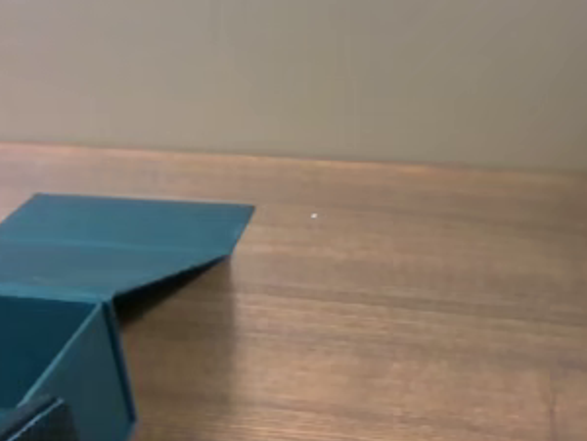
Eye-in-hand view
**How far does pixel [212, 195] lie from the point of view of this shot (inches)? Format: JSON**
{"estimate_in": 23.1}

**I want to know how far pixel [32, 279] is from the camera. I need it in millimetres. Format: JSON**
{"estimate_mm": 360}

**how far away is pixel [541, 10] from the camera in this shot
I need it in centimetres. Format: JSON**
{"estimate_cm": 52.9}

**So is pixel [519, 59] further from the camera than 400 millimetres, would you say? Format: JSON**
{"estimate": true}

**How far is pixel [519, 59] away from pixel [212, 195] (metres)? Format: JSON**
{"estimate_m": 0.306}

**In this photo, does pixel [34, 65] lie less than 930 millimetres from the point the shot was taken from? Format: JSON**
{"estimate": true}

